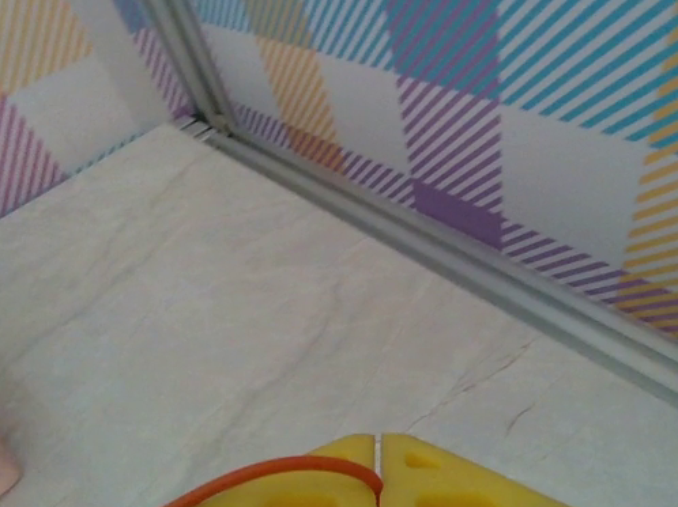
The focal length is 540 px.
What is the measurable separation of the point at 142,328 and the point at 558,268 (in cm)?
27.7

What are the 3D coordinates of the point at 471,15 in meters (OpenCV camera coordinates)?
(0.073, -0.130, 0.289)

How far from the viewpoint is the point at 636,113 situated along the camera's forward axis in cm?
24.8

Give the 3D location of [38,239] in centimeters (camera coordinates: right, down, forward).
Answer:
(-25.0, -1.1, 45.8)

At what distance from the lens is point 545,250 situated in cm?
35.1

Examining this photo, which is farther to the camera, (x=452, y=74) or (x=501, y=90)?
(x=452, y=74)

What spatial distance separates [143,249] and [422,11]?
26.2 centimetres

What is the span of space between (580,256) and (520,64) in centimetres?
12.6

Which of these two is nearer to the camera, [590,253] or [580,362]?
[580,362]

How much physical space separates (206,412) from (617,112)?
0.867 ft

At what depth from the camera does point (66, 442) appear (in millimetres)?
303

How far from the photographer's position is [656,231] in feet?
0.909

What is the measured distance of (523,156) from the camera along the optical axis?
1.051 ft

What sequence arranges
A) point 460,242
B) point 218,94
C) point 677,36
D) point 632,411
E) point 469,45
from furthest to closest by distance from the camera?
point 218,94 → point 460,242 → point 469,45 → point 632,411 → point 677,36

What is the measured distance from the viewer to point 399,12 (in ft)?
1.077

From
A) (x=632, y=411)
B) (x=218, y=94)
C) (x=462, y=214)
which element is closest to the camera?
(x=632, y=411)

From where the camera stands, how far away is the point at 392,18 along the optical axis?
1.105 ft

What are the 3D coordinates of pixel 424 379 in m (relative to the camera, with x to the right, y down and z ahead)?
(0.045, 0.066, 0.276)

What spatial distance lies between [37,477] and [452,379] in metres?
0.227

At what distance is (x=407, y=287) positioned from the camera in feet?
1.063

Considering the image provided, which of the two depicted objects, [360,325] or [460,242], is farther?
[460,242]

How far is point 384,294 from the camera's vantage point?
12.79 inches

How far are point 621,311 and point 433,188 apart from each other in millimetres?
160
